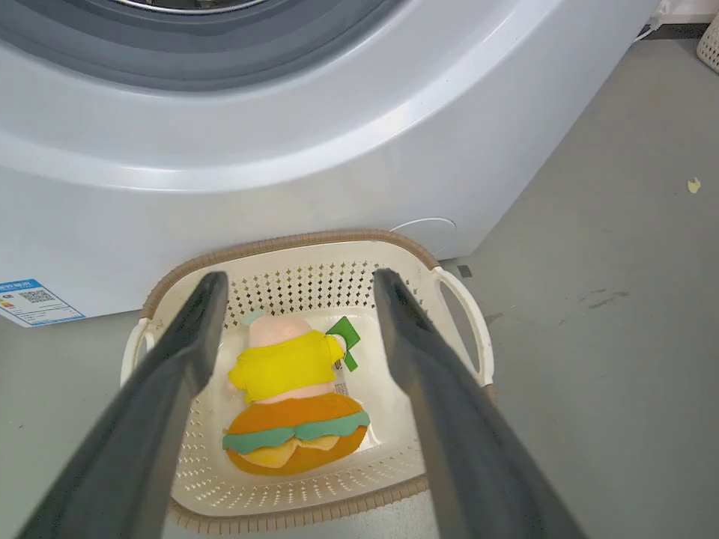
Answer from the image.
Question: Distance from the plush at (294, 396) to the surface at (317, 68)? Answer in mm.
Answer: ~299 mm

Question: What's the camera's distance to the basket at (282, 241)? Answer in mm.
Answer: It's roughly 376 mm from the lens.

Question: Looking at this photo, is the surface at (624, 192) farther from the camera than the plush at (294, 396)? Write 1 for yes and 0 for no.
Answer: 1

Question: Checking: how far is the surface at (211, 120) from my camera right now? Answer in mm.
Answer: Approximately 260 mm.

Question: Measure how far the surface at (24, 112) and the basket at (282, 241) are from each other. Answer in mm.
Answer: Around 233 mm, point to point.

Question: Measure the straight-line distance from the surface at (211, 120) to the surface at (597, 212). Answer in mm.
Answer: Best guess: 653 mm.

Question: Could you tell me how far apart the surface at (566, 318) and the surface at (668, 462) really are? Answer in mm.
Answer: It's about 198 mm.

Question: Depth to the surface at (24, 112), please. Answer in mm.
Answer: 209 mm or so.

